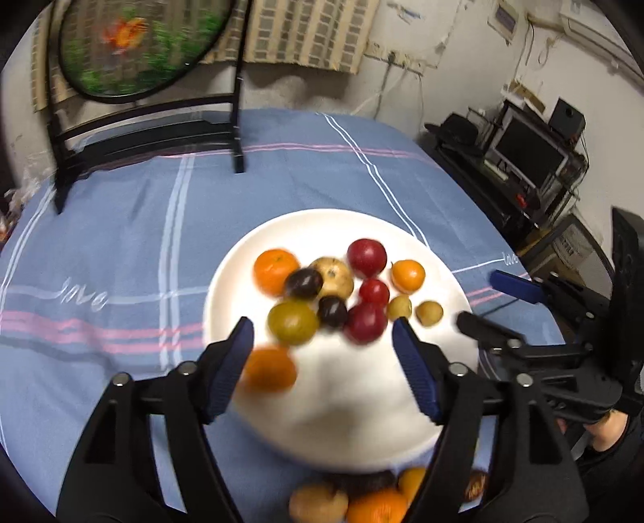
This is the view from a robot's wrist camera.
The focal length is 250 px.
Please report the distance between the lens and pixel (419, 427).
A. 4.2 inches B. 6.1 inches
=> B
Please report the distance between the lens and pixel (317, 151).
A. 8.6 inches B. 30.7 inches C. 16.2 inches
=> C
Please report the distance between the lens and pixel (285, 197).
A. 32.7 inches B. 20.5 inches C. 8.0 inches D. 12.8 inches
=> D
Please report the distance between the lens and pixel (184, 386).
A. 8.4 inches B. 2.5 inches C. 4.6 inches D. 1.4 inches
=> B
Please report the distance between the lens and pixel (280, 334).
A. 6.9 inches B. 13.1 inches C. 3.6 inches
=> A
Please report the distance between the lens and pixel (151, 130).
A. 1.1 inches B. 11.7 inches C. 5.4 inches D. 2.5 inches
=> B
